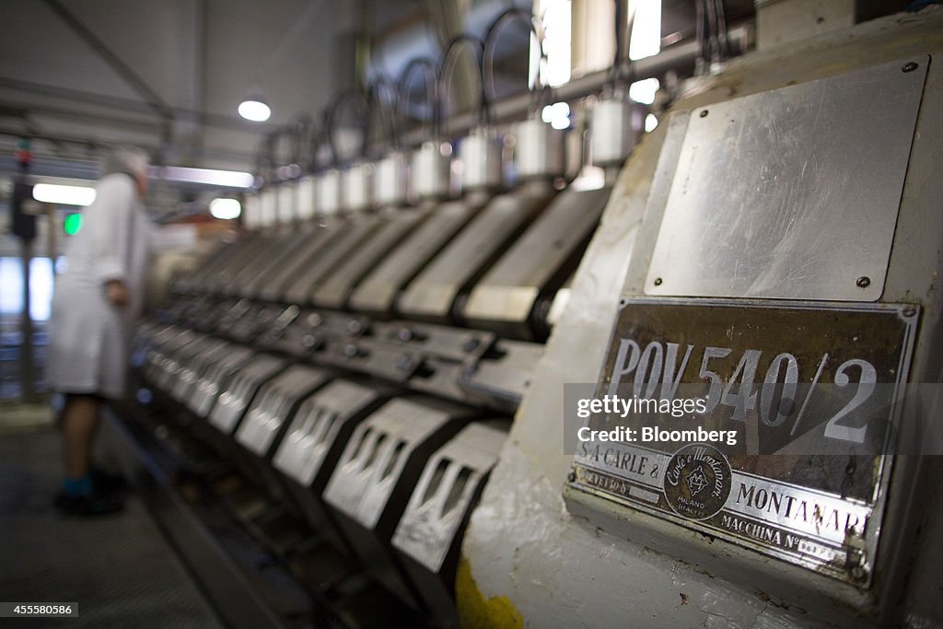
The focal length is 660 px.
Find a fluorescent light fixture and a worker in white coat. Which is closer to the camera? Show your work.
Fluorescent light fixture: at (202, 176), depth ≈ 483.1 cm
Worker in white coat: at (98, 322), depth ≈ 317.3 cm
Depths: 317.3 < 483.1
Closer to the camera: worker in white coat
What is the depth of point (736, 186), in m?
1.158
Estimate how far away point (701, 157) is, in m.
1.244
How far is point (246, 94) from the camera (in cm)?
334.1
